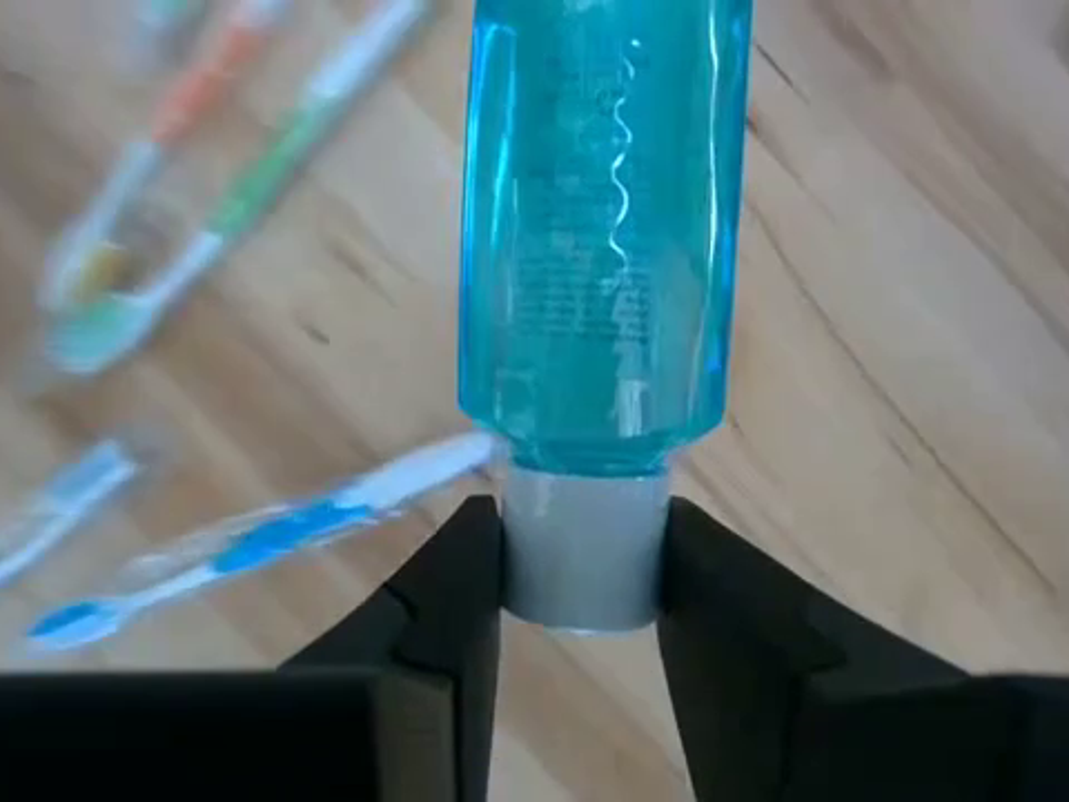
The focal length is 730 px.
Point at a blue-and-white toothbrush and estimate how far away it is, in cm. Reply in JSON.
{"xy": [301, 524], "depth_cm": 25.5}
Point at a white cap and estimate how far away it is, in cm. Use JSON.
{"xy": [584, 522], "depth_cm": 8.8}
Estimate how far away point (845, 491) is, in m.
0.26
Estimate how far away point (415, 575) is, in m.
0.08
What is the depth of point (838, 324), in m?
0.26
